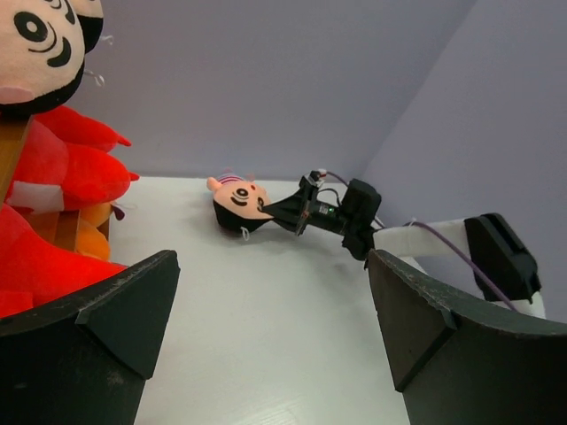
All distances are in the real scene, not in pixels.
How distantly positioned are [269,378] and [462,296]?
48.6cm

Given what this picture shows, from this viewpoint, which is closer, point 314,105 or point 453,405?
point 453,405

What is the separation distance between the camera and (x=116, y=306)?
3.78 inches

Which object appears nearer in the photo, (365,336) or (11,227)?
(11,227)

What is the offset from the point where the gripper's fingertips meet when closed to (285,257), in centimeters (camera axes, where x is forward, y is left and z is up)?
(58.8, -0.6, -6.8)

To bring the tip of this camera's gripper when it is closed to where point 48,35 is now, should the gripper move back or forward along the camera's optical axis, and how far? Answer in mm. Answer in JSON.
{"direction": "forward", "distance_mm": 107}

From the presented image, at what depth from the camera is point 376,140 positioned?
1.052 m

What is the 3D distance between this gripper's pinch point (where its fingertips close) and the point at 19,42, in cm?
24.6

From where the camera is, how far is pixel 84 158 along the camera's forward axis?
0.387 metres

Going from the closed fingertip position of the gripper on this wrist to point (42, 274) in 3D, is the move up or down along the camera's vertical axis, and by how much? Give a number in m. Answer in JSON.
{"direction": "down", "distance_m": 0.029}

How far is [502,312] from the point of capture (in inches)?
3.17

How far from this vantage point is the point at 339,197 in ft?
3.408

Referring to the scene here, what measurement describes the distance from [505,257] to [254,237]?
458 mm

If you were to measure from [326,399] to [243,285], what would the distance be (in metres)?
0.234

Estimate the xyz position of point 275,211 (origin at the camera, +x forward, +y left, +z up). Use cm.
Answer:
(69.9, 2.0, 1.3)

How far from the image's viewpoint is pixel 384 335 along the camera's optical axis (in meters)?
0.128

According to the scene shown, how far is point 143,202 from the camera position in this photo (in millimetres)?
689

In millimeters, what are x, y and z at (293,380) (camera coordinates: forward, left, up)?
(532, -12, -251)

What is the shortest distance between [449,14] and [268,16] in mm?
484

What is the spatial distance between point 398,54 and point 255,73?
0.380 m

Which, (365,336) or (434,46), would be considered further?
(434,46)

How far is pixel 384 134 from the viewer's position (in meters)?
1.047

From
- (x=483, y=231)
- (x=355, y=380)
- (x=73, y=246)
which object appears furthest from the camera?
(x=355, y=380)

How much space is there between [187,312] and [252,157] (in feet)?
1.468

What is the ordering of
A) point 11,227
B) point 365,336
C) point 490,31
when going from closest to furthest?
1. point 11,227
2. point 365,336
3. point 490,31

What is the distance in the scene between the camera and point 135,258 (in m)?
0.583

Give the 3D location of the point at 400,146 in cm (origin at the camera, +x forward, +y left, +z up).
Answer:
(103.5, -34.1, 21.3)
